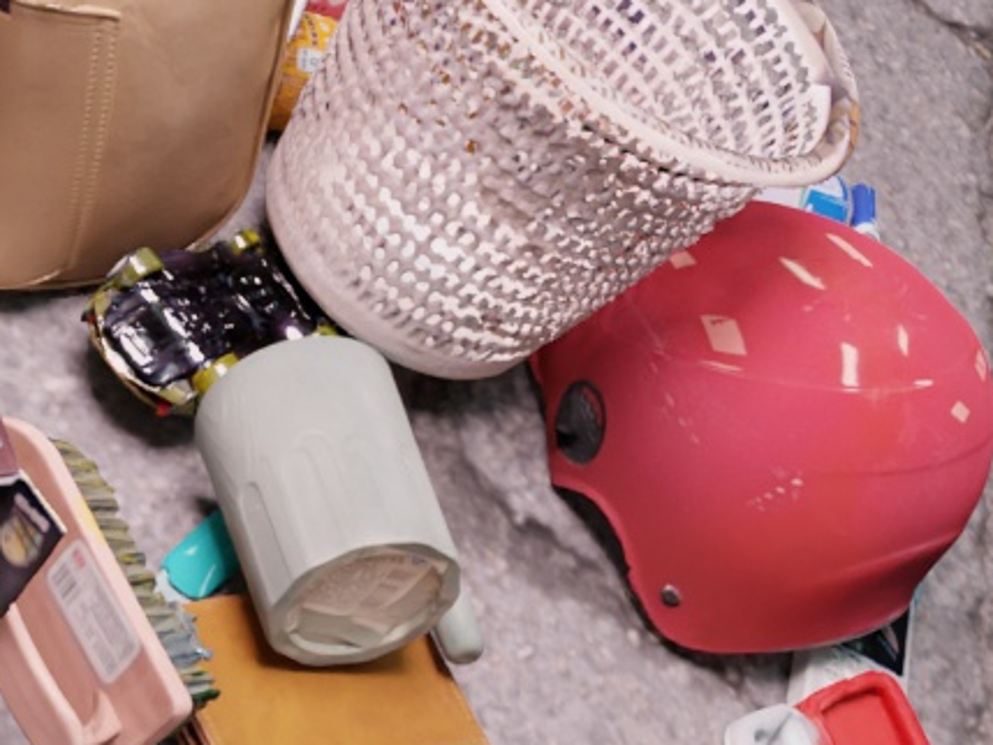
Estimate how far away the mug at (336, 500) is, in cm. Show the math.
Opposite edges: (272, 345), (380, 659)
True size ≈ 13.2 cm
Size in pixels = √((380 - 272)² + (659 - 345)²) = 332 px
Focal length ≈ 2120 px
Depth = focal length · true size / size in pixels = 2120 · 13.2 / 332 = 84.3 cm
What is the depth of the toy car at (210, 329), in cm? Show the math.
Opposite edges: (103, 365), (287, 266)
True size ≈ 9.0 cm
Size in pixels = √((287 - 103)² + (365 - 266)²) = 209 px
Depth = focal length · true size / size in pixels = 2120 · 9.0 / 209 = 91.3 cm
